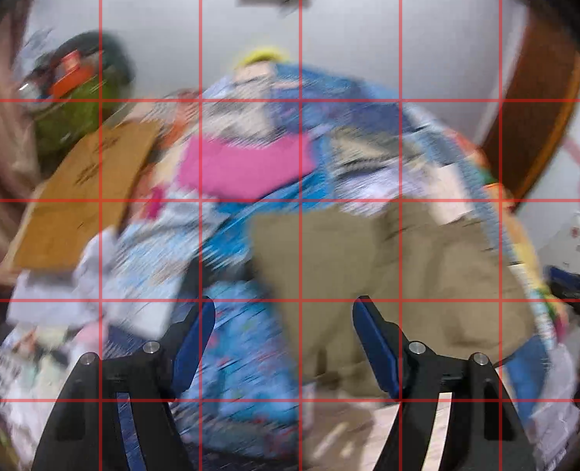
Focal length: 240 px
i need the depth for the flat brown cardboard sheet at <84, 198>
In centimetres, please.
It's 36.8 cm away.
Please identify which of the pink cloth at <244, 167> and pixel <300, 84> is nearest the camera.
The pink cloth at <244, 167> is nearer.
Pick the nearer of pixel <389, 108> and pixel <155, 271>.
Closer: pixel <155, 271>
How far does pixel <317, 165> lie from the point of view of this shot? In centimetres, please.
Estimated at 38.6 cm.
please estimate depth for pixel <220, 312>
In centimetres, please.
Somewhere near 25.3 cm.
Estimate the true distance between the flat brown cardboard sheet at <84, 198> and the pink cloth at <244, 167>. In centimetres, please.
36.3 cm or so.
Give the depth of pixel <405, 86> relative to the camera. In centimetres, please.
Pixel <405, 86> sits about 138.8 cm away.
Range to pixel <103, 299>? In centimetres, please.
Close to 24.8 cm.
